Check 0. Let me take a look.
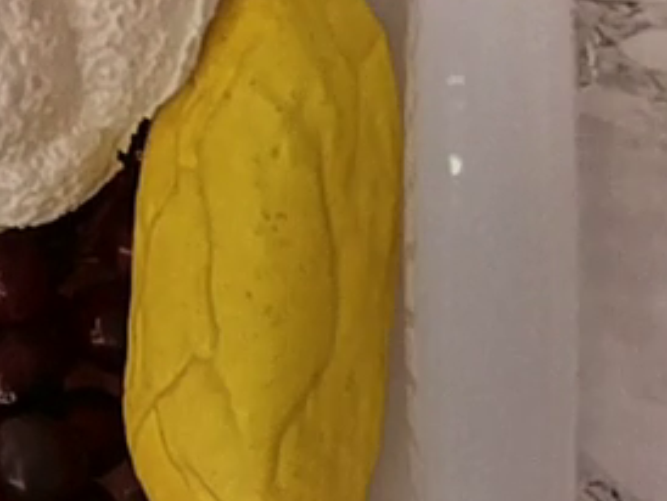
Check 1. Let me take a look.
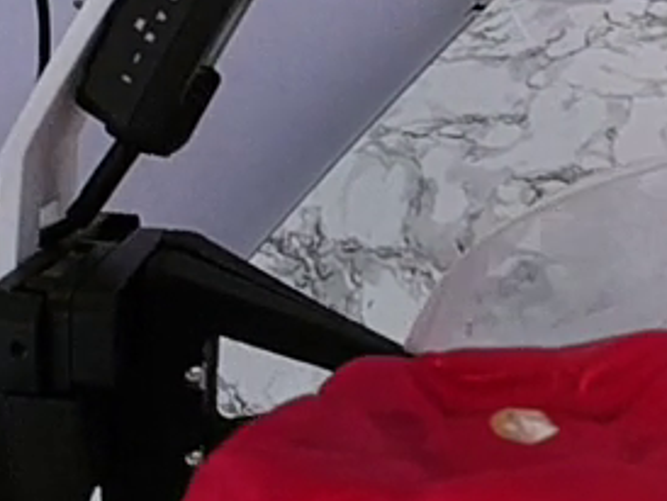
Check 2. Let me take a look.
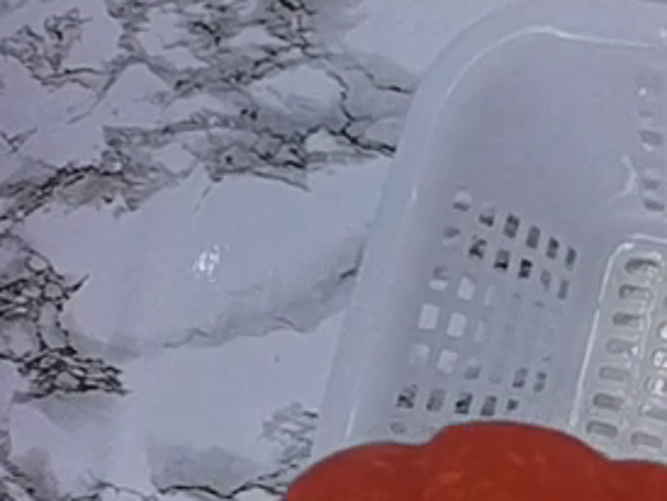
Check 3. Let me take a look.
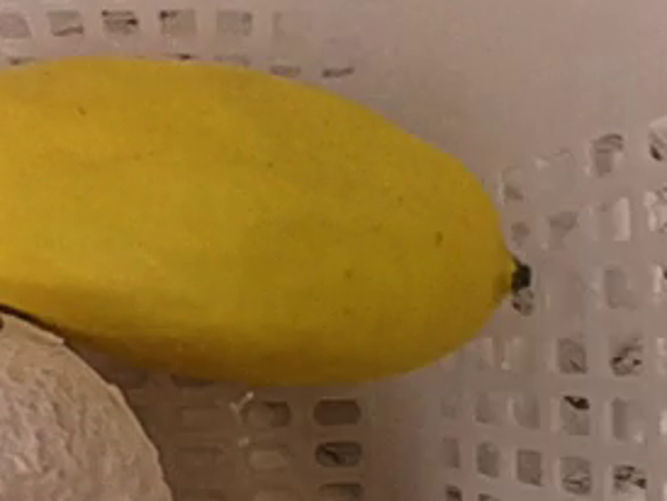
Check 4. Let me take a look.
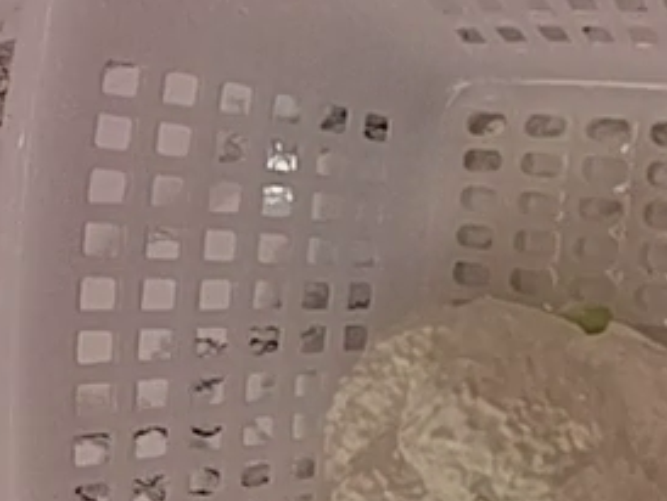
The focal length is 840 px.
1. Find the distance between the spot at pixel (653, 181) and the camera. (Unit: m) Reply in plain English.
Its depth is about 0.185m.
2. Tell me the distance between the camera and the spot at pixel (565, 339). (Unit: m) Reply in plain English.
Somewhere near 0.161m.
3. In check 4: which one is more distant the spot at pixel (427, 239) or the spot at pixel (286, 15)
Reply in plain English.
The spot at pixel (427, 239) is further.
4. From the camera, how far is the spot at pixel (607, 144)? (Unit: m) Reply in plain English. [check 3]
0.125m.
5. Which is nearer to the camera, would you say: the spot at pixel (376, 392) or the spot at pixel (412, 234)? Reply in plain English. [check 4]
The spot at pixel (376, 392), by the look of it.
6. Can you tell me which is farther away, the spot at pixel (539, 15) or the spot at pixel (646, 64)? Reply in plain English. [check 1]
That would be the spot at pixel (539, 15).
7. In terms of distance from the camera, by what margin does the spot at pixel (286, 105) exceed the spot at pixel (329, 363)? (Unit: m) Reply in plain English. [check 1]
0.625m more distance.
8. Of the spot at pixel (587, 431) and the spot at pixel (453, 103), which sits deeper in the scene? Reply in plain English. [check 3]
It would be the spot at pixel (453, 103).
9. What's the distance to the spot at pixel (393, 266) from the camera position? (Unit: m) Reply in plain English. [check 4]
Roughly 0.214m.
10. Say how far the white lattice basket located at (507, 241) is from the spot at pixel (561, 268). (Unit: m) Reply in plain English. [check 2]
0.040m
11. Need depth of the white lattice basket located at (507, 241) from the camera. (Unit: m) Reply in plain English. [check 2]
About 0.233m from the camera.
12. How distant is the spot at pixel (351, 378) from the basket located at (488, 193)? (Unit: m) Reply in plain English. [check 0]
Close to 0.067m.
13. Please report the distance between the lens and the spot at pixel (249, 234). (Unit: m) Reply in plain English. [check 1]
Around 0.838m.
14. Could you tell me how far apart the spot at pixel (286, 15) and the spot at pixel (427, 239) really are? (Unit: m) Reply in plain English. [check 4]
About 0.074m apart.
